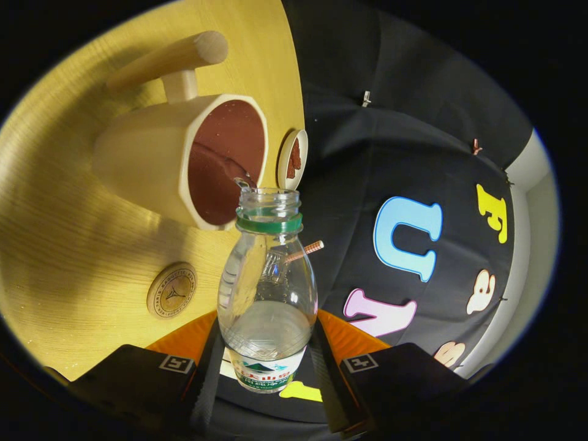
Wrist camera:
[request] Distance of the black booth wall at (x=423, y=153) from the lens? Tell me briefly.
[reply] Maybe 30.6 inches.
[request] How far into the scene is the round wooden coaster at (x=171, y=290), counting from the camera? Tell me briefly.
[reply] It's 7.9 inches away.
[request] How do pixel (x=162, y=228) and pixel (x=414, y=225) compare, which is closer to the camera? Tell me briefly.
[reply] Pixel (x=162, y=228) is nearer the lens.
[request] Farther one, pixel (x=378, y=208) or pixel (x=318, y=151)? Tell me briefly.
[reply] It would be pixel (x=318, y=151).
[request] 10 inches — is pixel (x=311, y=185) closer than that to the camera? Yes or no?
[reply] no
